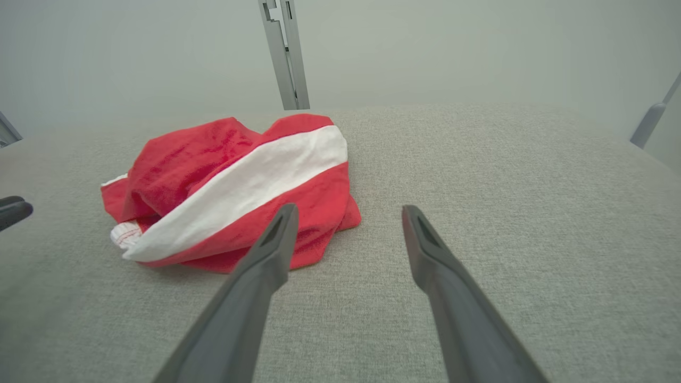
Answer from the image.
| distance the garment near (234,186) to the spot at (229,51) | 630 millimeters |
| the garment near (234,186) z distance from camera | 163 millimeters |
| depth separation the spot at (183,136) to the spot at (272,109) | 555 millimeters |
